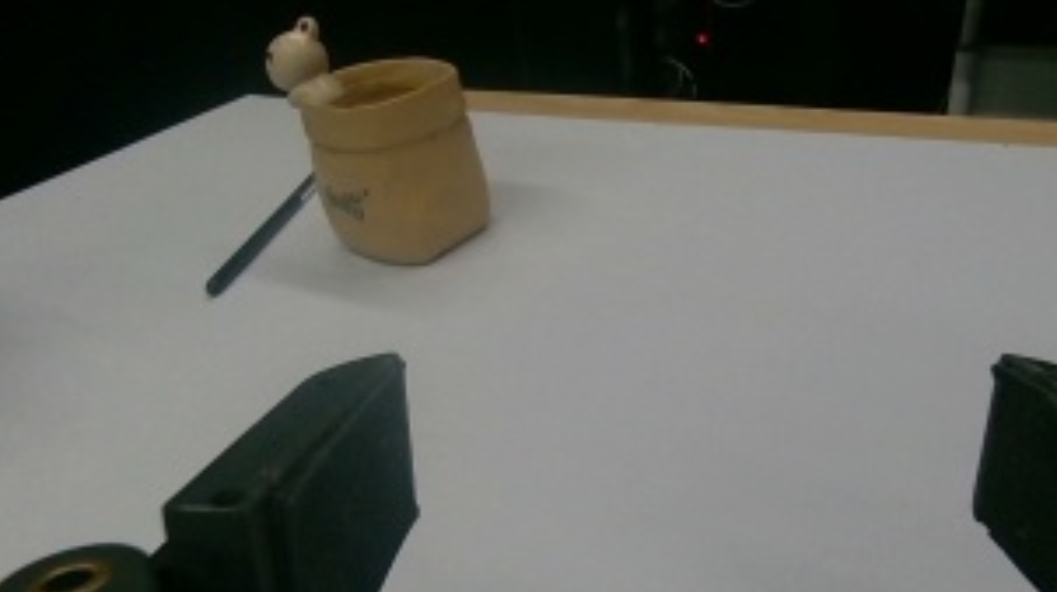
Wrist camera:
Would the tan pot seen at (397,159) go between two walls 18 cm apart?
A. Yes
B. No
Answer: A
Need depth of the tan pot seen at (397,159) from the camera.
A. 65.3 cm
B. 130.0 cm
C. 258.9 cm
D. 32.8 cm
Answer: D
